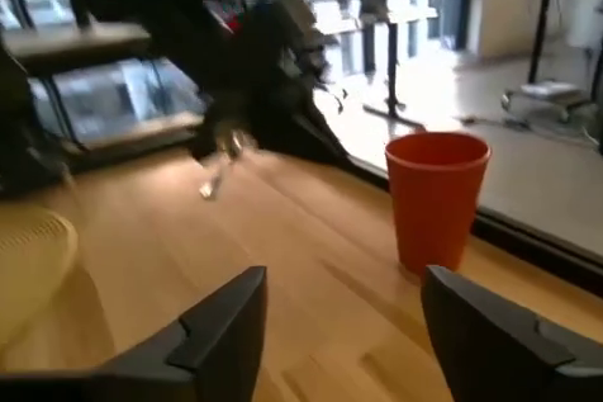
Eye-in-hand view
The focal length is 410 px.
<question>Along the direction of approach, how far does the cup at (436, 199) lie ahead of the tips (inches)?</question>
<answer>7.5</answer>
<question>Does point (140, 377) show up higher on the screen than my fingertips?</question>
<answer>no</answer>
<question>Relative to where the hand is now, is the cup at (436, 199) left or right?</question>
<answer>right</answer>
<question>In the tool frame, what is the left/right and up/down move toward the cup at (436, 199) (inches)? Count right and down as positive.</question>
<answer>[3.2, 1.7]</answer>
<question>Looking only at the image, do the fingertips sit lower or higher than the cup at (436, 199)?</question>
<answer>lower</answer>
